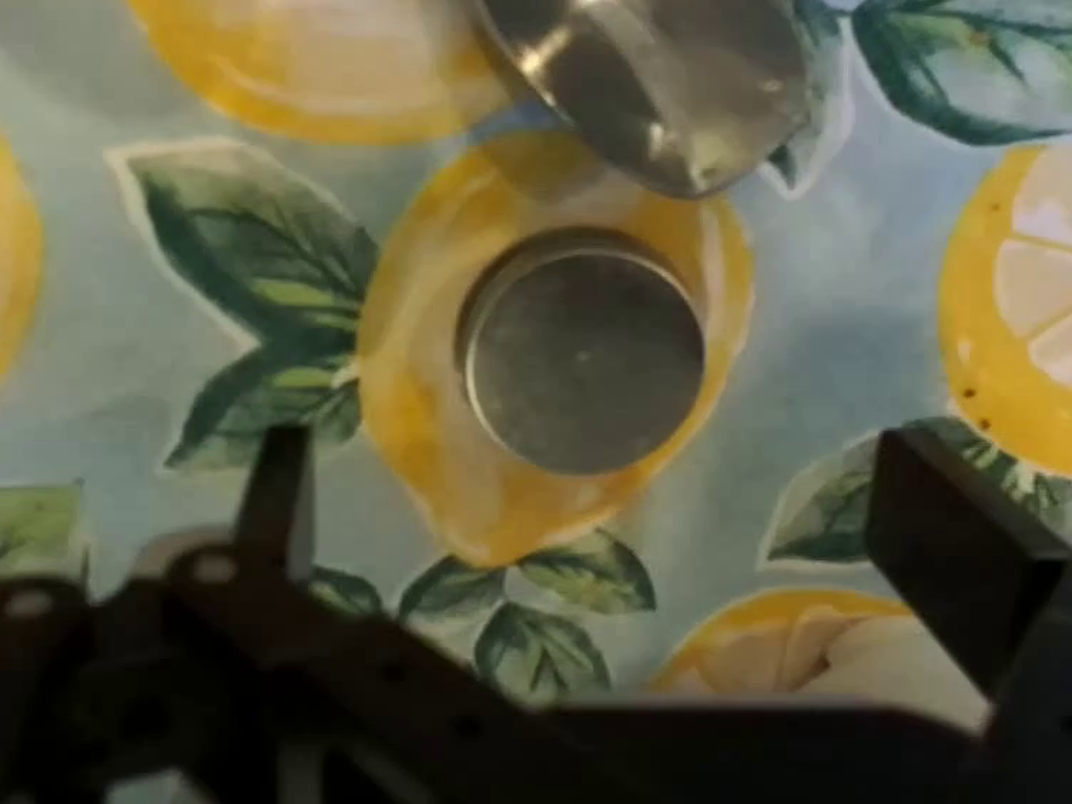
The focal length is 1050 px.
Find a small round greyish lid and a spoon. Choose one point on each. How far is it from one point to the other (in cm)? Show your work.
Small round greyish lid: at (579, 330), depth ≈ 17.7 cm
Spoon: at (636, 13), depth ≈ 14.9 cm
Gap across the image ≈ 4.5 cm
Depth gap = 17.7 - 14.9 = 2.8 cm
Total distance = √(gap across the image² + depth gap²) = √(4.5² + 2.8²) = 5.3 cm
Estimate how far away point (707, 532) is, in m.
0.201
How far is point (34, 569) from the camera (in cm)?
19.8
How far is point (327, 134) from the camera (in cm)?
17.4
